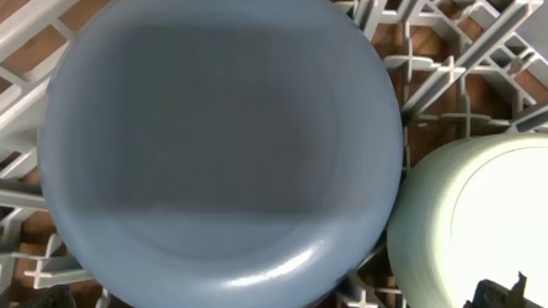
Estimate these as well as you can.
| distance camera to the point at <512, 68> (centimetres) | 27 |
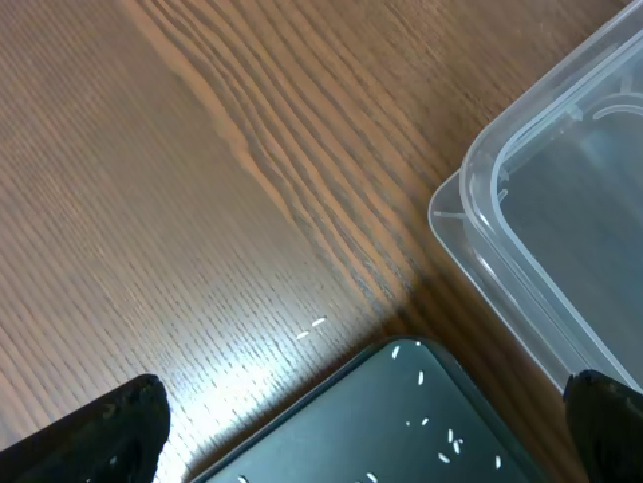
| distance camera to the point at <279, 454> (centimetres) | 22 |
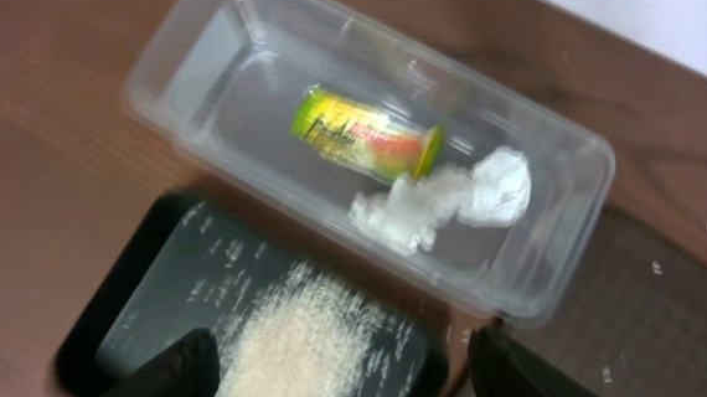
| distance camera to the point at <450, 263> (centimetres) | 35 |
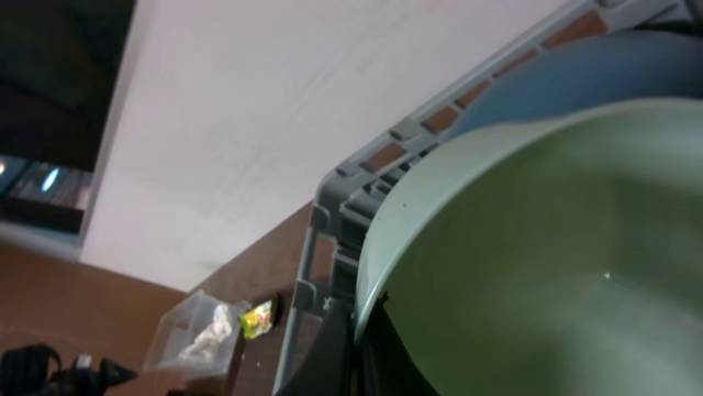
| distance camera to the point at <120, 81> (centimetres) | 52 |
